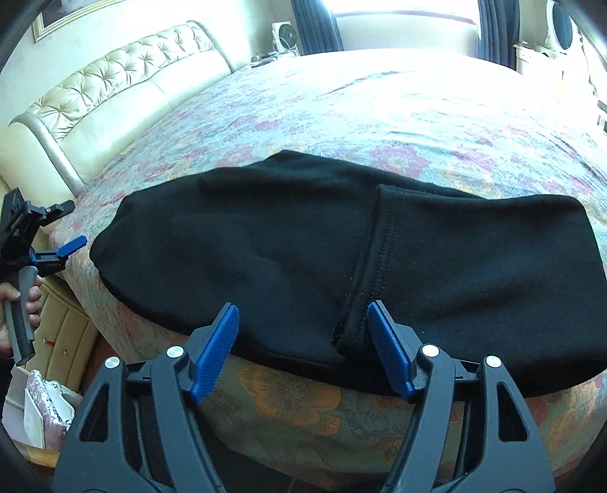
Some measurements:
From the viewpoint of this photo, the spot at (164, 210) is 25 cm away.
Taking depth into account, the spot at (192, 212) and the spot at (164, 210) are 5 cm apart.
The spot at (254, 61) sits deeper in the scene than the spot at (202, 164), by 117 cm.
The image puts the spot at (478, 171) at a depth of 21 cm.
